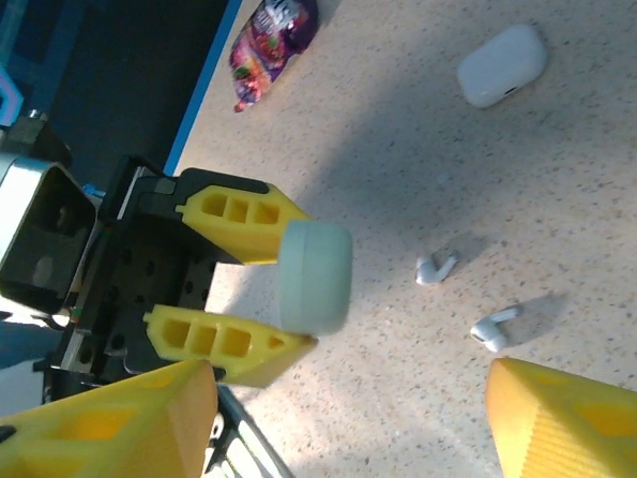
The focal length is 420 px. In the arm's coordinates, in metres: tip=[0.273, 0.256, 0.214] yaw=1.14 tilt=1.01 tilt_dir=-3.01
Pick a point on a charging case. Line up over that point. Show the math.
Charging case: at (510, 60)
Spot straight below the gripper: (579, 372)
Offset right in the picture ≈ -0.002 m
Offset up in the picture ≈ 0.204 m
Picture right, in the arm's axes = (cos(yaw), sin(yaw)) = (cos(1.14), sin(1.14)) = (0.418, 0.909)
Picture up, in the arm's axes = (-sin(yaw), cos(yaw)) = (-0.909, 0.418)
Move = offset right · picture right + offset up · picture up = -0.002 · (0.418, 0.909) + 0.204 · (-0.909, 0.418) = (-0.186, 0.083) m
New position = tip + move = (0.273, 0.256) + (-0.186, 0.083) = (0.087, 0.339) m
Length of the move = √((-0.186)² + 0.083²) = 0.204 m
Lined up already (within 0.02 m)? 0.204 ≥ 0.02, so no
